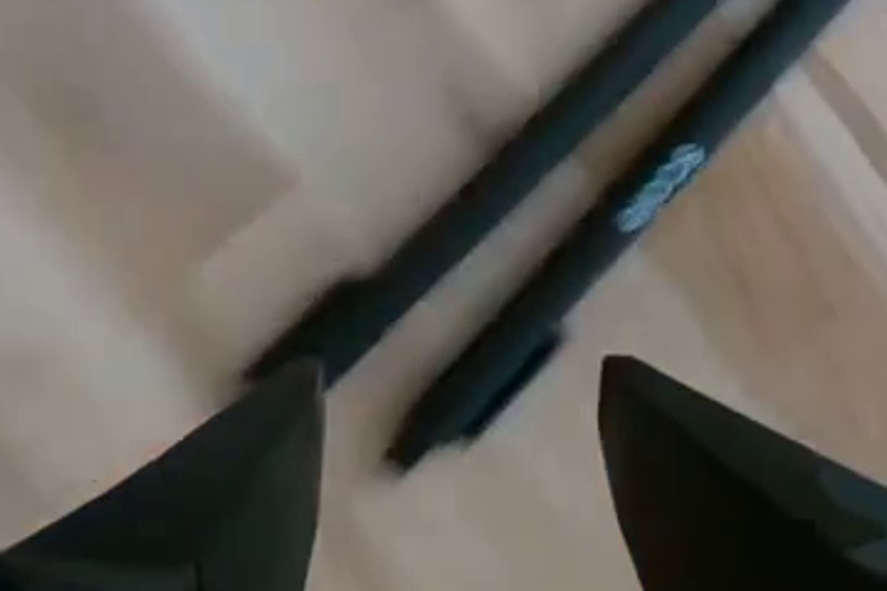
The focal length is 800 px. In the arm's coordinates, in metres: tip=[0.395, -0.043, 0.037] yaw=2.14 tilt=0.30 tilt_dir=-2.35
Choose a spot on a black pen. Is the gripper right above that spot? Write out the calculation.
Black pen: pixel (515, 342)
Where the gripper would land: (464, 334)
Error right in the image ≈ 0.010 m
Error up in the image ≈ -0.001 m
Image right, in the arm's axes = (cos(yaw), sin(yaw)) = (cos(2.14), sin(2.14)) = (-0.539, 0.842)
Image up, in the arm's axes = (-sin(yaw), cos(yaw)) = (-0.842, -0.539)
Move = error right × image right + error up × image up = 0.010 × (-0.539, 0.842) + (-0.001) × (-0.842, -0.539) = (-0.005, 0.009) m
New position = tip + move = (0.395, -0.043) + (-0.005, 0.009) = (0.390, -0.034) m
Distance to move = √((-0.005)² + 0.009²) = 0.010 m
Lined up (within 0.02 m)? 0.010 < 0.02, so yes
